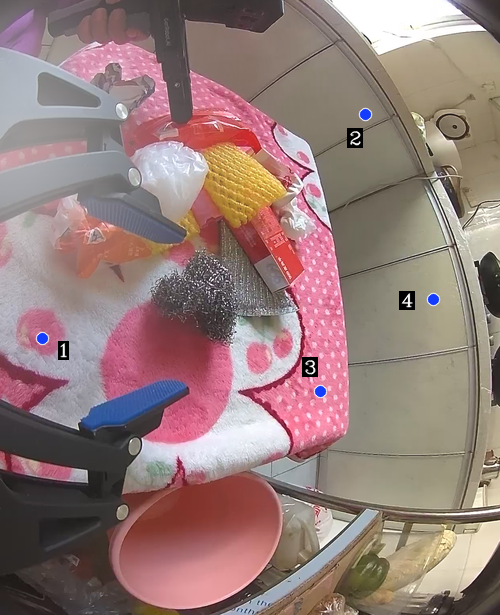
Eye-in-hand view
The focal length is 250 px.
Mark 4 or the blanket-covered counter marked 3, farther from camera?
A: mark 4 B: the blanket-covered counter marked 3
A
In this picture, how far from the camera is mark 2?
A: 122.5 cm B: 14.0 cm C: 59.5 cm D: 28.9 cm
C
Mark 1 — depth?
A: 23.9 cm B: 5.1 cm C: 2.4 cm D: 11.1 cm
D
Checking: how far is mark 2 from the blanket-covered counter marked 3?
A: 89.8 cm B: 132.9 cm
A
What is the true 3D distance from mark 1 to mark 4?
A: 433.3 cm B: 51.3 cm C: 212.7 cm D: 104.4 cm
D
